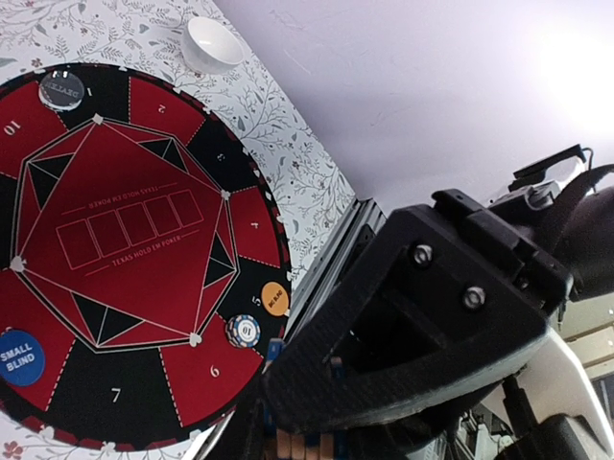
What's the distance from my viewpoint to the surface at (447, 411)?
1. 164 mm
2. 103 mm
2. 103 mm
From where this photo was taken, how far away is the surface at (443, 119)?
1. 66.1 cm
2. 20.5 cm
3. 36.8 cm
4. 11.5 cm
1. 66.1 cm
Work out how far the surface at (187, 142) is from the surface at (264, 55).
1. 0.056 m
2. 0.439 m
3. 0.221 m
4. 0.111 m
2. 0.439 m
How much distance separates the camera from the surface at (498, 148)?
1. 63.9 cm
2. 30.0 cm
1. 63.9 cm
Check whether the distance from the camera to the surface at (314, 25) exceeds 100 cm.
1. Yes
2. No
2. No
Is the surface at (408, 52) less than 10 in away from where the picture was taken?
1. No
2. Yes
1. No
